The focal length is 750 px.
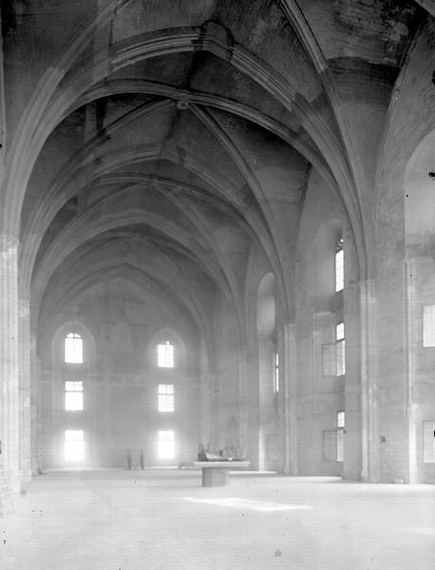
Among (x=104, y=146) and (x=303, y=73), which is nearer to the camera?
(x=303, y=73)

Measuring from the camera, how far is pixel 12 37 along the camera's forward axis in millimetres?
18312

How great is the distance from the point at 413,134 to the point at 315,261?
27.9 ft

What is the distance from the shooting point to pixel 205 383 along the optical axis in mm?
46844

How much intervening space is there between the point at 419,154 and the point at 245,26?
626cm

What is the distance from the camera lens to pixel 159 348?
48000 millimetres

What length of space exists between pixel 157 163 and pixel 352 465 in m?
15.3

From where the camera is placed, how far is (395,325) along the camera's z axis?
21984 mm

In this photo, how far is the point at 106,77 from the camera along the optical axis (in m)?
22.9

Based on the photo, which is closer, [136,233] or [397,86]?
[397,86]

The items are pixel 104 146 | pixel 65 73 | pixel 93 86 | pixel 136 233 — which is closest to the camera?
pixel 65 73

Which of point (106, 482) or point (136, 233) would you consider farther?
point (136, 233)

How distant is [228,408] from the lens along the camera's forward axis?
41219mm

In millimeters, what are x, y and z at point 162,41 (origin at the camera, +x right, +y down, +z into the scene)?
(-1582, -7058, 21641)

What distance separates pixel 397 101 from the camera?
2200cm

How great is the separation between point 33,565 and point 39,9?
47.2 ft

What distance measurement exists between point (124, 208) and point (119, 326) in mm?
12891

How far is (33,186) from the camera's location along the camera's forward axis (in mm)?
26719

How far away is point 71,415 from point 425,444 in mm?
28828

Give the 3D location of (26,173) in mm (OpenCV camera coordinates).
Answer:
(-5028, -2932, 19625)

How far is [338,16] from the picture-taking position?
66.7ft

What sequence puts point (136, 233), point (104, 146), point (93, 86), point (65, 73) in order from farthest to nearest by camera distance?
point (136, 233), point (104, 146), point (93, 86), point (65, 73)

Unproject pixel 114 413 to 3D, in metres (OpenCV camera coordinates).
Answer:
(-6.39, 7.98, 46.31)
